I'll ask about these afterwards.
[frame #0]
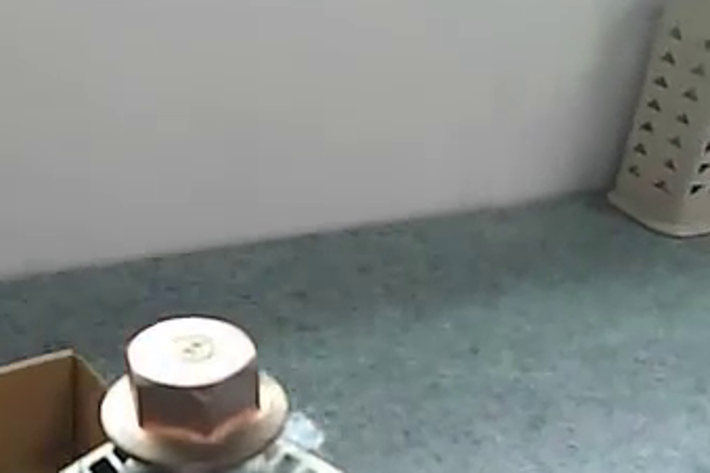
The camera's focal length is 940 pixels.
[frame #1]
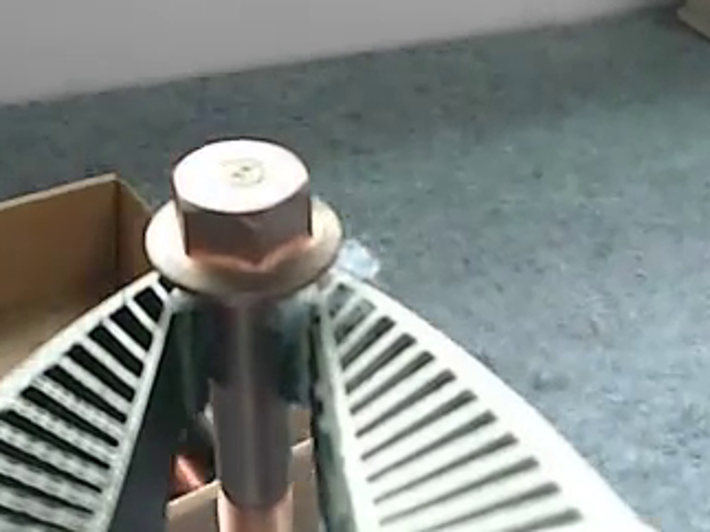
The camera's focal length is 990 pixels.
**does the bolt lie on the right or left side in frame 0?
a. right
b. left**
b

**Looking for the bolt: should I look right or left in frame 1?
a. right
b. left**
b

